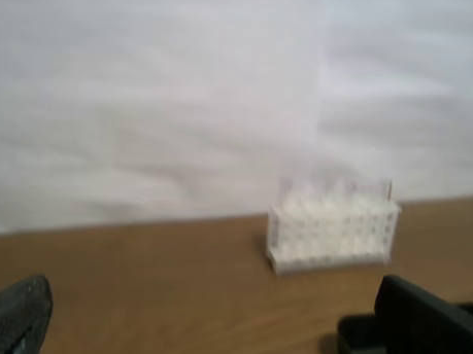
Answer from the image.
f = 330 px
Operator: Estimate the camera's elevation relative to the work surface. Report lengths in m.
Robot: 0.30 meters.
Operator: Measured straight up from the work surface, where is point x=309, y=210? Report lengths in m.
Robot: 0.09 meters.
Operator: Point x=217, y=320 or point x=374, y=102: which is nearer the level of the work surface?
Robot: Point x=217, y=320.
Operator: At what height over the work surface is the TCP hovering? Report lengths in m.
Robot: 0.23 meters.
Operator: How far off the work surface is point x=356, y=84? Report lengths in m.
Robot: 0.23 meters.
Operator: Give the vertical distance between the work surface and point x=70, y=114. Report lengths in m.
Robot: 0.20 meters.
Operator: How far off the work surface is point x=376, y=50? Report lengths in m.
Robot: 0.29 meters.
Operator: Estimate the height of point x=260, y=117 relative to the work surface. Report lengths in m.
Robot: 0.18 meters.
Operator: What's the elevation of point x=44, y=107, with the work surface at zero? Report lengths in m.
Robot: 0.21 meters.
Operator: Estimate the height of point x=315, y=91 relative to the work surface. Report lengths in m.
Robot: 0.22 meters.
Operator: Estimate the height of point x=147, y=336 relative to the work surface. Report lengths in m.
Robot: 0.00 meters.
